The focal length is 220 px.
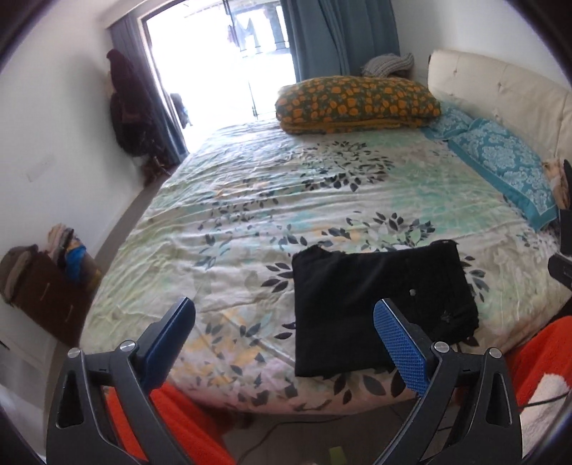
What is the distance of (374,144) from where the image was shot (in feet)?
3.039

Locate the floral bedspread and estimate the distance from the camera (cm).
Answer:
(286, 201), 67.1 cm

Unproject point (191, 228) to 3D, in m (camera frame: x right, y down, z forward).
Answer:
(-0.290, -0.028, 0.663)

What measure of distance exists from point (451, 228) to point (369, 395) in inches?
18.20

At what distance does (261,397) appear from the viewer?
0.279 m

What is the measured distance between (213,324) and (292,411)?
8.75 inches

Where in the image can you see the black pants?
(343, 311)

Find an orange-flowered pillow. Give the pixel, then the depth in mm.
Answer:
(358, 102), 935 mm

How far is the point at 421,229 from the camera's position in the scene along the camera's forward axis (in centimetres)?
48.9

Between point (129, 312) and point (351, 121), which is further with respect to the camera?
point (351, 121)

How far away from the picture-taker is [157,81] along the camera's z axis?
195.7 cm

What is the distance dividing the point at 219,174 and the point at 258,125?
0.744 m

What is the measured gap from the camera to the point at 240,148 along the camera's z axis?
3.698ft

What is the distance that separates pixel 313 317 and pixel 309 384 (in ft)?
0.364

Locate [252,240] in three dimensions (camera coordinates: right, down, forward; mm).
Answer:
(-78, 10, 560)

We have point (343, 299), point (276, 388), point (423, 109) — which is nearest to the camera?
point (276, 388)

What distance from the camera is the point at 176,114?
2.437 metres

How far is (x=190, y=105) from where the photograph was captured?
9.105 feet

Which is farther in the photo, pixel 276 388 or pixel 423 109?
pixel 423 109

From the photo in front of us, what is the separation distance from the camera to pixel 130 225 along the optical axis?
1727 millimetres
